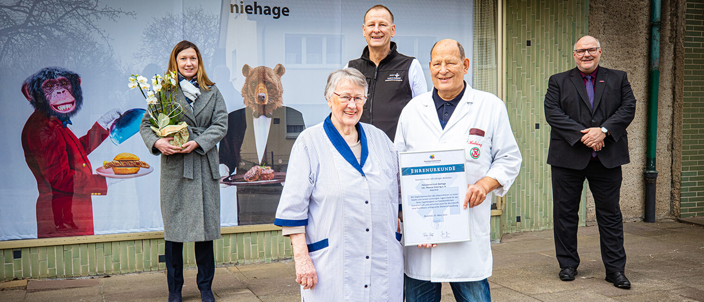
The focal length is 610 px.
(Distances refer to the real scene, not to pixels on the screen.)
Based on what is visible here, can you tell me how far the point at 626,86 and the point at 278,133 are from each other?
3351 millimetres

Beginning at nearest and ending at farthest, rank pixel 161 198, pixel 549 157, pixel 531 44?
1. pixel 161 198
2. pixel 549 157
3. pixel 531 44

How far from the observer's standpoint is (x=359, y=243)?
2.98m

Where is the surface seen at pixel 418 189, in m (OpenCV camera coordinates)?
(0.34, 0.20, 3.15)

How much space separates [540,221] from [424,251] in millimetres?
4734

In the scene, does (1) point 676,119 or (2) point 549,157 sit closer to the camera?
(2) point 549,157

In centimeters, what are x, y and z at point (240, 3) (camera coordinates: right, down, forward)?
(-113, -149, 616)

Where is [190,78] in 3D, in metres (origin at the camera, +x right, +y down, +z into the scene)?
(-1.29, -0.58, 4.87)

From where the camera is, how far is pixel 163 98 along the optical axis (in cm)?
467

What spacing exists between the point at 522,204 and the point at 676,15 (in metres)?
3.41

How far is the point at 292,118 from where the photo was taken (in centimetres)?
638

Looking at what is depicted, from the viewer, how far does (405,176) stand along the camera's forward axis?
10.3 ft

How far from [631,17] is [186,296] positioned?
6.63m

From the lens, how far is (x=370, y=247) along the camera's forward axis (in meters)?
3.00

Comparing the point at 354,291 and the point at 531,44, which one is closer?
the point at 354,291

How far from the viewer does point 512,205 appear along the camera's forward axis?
7.46 metres

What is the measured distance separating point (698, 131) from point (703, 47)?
1.15 m

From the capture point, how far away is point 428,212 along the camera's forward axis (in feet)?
10.4

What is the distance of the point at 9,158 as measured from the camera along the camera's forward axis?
5520mm

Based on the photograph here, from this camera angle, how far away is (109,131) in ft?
18.9

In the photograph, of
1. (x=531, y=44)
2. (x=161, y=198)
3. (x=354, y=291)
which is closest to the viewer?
(x=354, y=291)

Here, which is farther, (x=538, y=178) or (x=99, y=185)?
(x=538, y=178)

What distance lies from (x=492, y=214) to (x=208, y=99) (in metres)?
3.68
